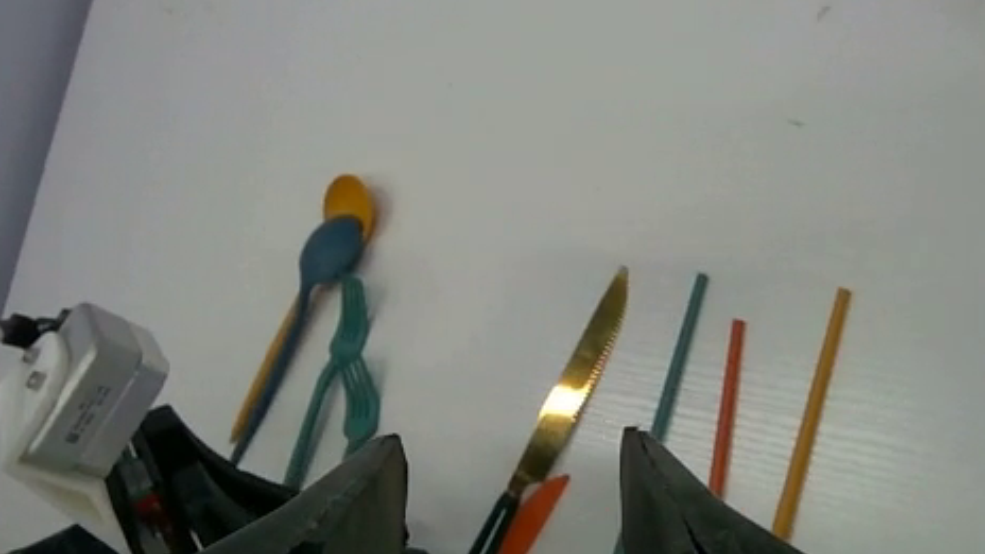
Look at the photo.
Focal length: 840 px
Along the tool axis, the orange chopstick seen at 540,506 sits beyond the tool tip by 10.4 cm.
